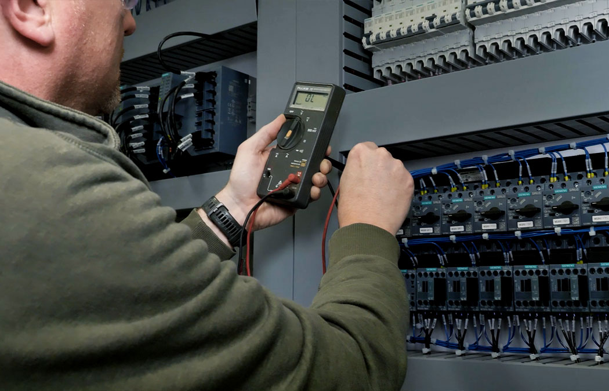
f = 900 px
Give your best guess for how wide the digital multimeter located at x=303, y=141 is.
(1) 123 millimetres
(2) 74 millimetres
2
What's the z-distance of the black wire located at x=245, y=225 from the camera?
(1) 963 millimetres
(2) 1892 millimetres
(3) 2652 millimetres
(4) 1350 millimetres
4
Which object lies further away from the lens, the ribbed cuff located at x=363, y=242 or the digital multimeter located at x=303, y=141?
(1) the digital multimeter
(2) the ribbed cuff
1
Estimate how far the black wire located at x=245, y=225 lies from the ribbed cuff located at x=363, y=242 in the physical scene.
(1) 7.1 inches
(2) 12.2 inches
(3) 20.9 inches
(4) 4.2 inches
2
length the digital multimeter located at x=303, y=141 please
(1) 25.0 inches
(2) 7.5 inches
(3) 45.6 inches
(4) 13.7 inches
2
